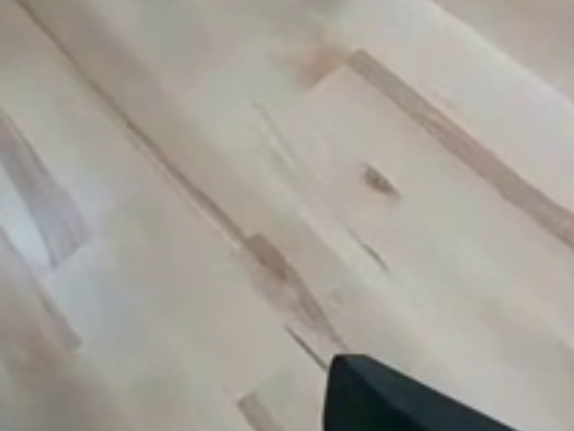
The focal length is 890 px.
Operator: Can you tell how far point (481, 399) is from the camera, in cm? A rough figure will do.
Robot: ~42 centimeters
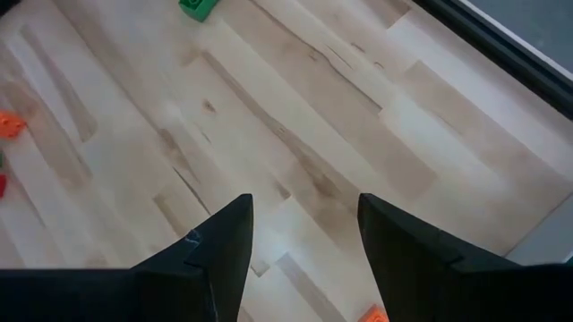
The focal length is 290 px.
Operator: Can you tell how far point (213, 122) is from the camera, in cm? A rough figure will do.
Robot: ~37 centimeters
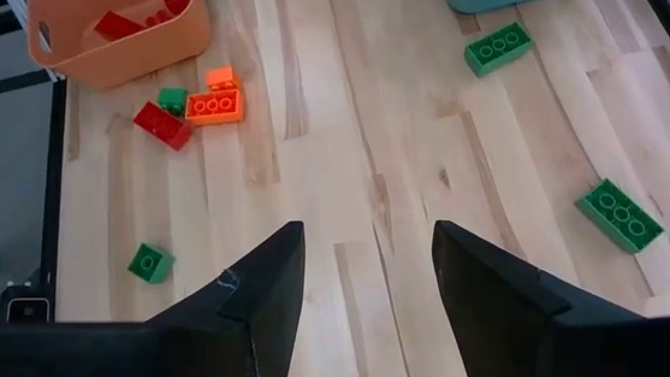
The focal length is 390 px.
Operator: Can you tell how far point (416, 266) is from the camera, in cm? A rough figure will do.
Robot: ~39 centimeters
